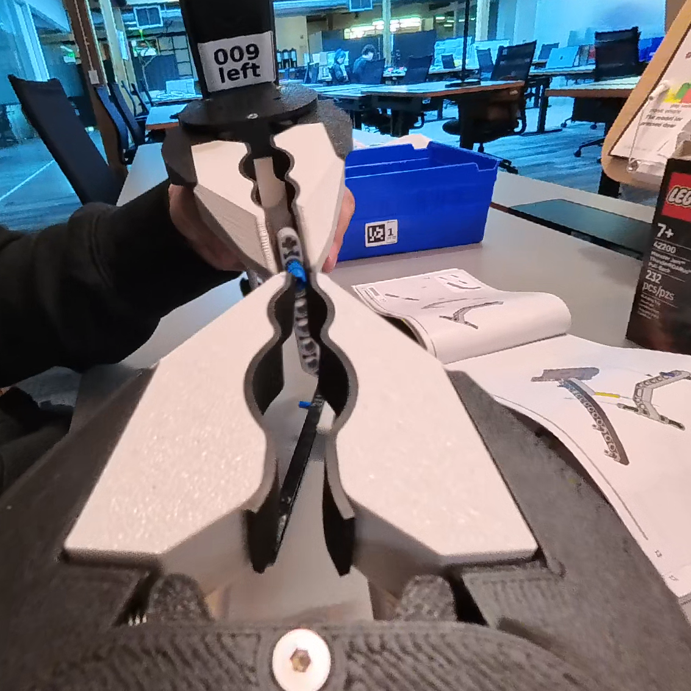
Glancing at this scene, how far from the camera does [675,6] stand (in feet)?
5.742

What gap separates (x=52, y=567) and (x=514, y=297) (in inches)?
16.40

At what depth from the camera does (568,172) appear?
13.143ft

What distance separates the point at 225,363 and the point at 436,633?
5.8 cm

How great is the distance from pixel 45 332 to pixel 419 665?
1.209 feet

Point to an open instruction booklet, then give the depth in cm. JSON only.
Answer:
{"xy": [635, 432], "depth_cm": 27.6}

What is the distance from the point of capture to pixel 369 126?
4.677 meters

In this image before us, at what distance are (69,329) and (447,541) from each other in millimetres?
350

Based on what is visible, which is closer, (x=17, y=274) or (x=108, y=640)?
(x=108, y=640)

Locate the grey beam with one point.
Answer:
[305, 330]

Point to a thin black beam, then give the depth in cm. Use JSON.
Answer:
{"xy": [299, 451], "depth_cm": 29.0}

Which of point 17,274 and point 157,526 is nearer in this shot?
point 157,526

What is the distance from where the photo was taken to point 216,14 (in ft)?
0.736

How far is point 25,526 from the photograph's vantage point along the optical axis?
6.4 cm

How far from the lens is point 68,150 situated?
1183mm

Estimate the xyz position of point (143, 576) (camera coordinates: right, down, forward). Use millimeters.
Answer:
(-25, 28, 61)

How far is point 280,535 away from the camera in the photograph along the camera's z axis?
0.252 m

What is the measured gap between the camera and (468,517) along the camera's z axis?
0.071 m

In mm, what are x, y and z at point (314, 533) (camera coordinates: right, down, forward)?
(-18, 96, 258)
